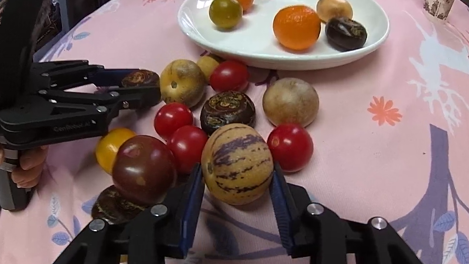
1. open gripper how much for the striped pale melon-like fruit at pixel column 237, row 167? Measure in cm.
4 cm
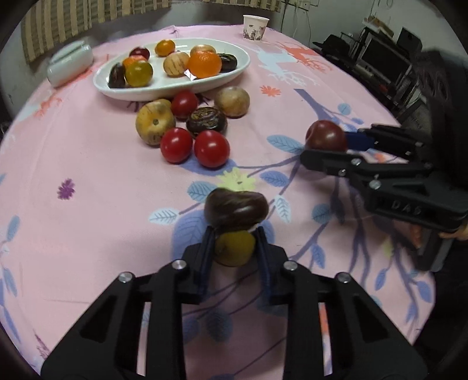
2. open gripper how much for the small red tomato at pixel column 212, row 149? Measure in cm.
3 cm
